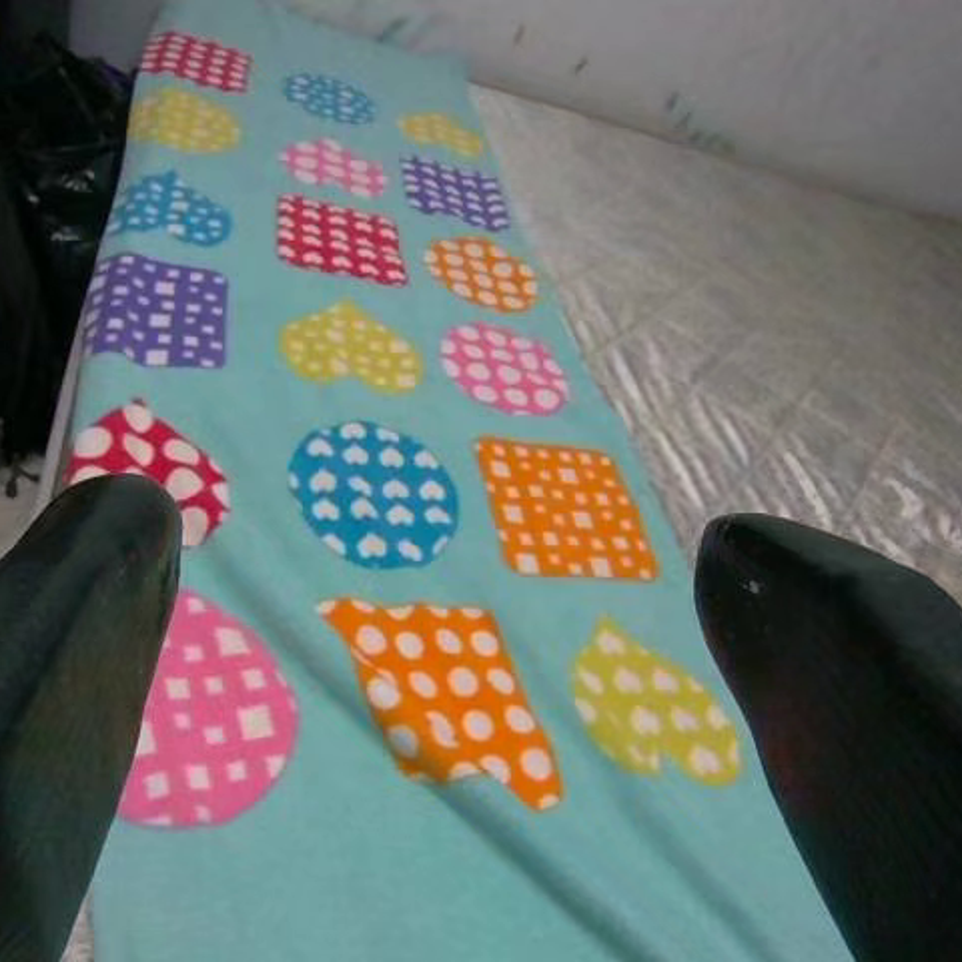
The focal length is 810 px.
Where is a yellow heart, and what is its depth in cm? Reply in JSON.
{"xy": [644, 710], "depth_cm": 52.5}
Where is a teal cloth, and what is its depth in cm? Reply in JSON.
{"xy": [357, 860], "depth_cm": 40.4}
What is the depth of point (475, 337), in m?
0.765
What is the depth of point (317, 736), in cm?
44.3
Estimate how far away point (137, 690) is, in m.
0.087
